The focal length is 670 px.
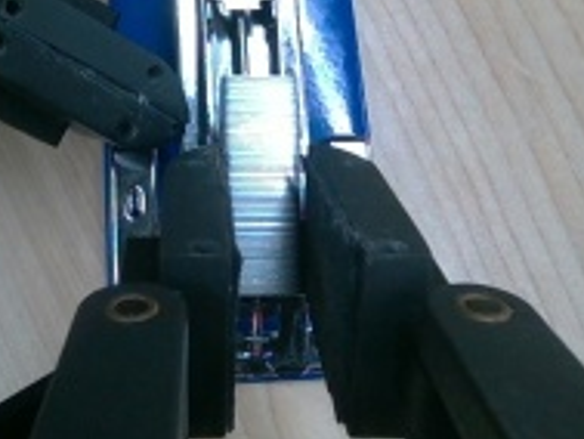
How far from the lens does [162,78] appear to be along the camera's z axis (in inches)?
4.61

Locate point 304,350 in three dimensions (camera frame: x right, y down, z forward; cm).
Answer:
(0.2, 2.3, 11.9)

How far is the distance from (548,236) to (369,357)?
9.7cm

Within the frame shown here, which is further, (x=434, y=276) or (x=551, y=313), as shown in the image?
(x=551, y=313)

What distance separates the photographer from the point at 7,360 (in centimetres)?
14.3

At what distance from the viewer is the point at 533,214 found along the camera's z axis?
6.34 inches

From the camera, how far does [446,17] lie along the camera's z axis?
161mm

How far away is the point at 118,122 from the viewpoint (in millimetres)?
114

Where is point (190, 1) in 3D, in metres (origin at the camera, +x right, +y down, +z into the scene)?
(-0.020, -0.043, 0.130)

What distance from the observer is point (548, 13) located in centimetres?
16.5

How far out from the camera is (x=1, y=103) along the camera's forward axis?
0.108 meters

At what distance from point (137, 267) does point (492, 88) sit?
111mm

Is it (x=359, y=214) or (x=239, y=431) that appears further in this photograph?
(x=239, y=431)

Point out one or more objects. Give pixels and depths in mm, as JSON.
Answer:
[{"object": "staple strip", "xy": [264, 162], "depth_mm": 99}]

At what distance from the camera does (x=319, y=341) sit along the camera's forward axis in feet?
0.295

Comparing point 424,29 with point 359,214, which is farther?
point 424,29

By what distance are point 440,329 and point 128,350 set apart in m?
0.031

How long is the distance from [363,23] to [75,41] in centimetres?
7.6
